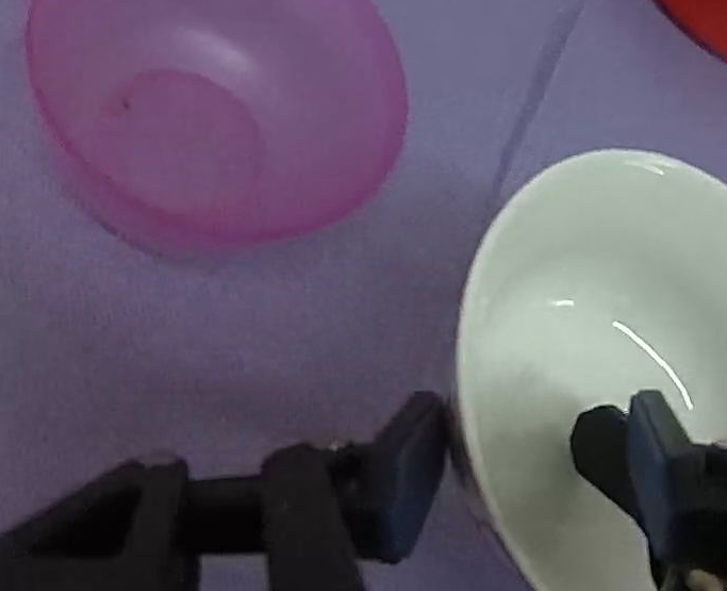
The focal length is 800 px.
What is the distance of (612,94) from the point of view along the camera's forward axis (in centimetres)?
32.9

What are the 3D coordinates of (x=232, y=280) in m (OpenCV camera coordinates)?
(-0.036, -0.004, 0.216)

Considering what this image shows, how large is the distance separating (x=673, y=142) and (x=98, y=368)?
0.880 feet

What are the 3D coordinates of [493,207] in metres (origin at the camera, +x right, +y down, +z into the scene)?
(0.044, -0.030, 0.269)

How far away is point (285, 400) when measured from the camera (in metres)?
0.209

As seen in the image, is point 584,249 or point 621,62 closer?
point 584,249

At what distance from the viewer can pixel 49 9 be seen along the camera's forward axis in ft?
0.566

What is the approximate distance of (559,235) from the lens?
0.583ft

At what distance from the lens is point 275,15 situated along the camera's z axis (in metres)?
0.224

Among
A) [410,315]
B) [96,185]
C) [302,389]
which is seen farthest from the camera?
[410,315]

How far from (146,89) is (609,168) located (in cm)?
13.5

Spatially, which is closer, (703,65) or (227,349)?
(227,349)

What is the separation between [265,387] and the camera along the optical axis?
20.8cm

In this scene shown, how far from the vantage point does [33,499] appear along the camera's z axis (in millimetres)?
171

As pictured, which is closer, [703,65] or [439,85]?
[439,85]

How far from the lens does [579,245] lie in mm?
182

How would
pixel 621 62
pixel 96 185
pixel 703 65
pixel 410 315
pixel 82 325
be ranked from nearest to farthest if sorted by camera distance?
1. pixel 96 185
2. pixel 82 325
3. pixel 410 315
4. pixel 621 62
5. pixel 703 65

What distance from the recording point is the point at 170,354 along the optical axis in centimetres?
20.1

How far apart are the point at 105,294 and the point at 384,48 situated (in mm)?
101

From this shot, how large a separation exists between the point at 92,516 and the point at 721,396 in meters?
0.160

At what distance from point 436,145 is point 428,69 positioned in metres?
0.033

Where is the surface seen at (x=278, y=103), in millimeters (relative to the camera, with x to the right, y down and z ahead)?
(-27, -56, 234)

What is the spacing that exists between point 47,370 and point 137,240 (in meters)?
0.042
